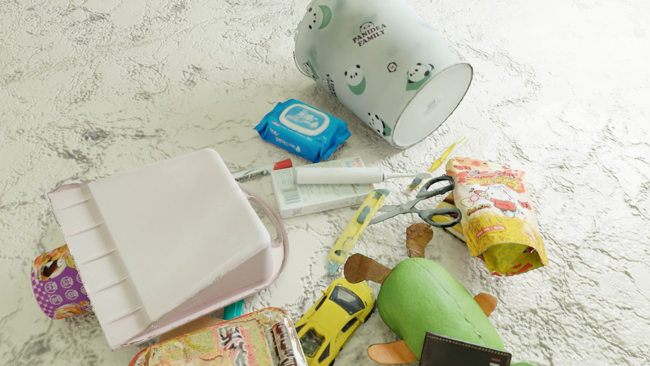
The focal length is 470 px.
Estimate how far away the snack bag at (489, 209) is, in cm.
69.3
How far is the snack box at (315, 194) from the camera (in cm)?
75.7
